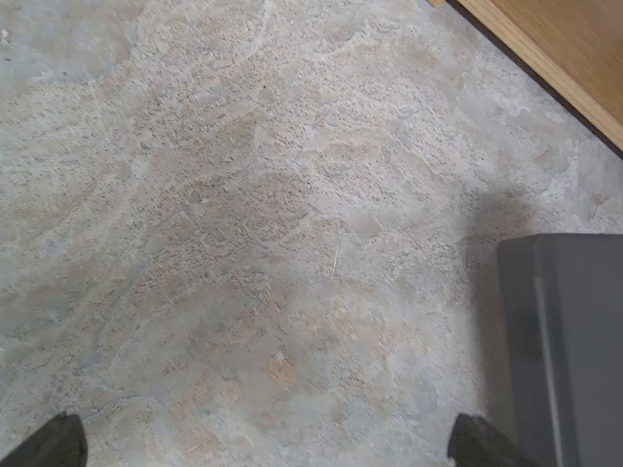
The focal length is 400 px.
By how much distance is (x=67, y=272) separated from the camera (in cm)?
13.3

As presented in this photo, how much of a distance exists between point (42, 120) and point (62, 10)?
0.042 metres

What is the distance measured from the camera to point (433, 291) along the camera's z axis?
0.211 metres

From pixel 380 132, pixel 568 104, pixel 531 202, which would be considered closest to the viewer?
pixel 380 132

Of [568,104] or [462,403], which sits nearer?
[462,403]

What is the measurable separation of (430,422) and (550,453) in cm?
4.6

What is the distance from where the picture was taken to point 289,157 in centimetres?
18.0

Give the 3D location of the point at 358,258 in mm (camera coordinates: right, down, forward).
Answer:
(21, 11, 192)

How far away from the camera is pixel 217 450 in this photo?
0.499 feet

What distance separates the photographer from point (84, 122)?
13.9 cm

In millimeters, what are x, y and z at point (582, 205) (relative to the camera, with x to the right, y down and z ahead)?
(176, -19, 281)

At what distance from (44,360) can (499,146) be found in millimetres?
252

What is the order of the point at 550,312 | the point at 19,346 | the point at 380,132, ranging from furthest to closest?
the point at 380,132, the point at 550,312, the point at 19,346

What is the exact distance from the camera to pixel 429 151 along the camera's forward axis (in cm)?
22.2

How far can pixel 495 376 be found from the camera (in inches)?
8.83

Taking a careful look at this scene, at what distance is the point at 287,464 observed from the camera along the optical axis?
6.48 inches

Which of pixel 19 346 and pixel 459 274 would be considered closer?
pixel 19 346

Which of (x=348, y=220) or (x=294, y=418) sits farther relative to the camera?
(x=348, y=220)

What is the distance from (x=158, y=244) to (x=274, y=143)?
6.6 centimetres

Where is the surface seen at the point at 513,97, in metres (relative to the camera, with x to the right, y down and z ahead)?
(0.127, -0.082, 0.262)

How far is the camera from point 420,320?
0.205 m

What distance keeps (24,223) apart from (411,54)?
0.668 feet

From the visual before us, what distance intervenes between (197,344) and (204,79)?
0.103 m
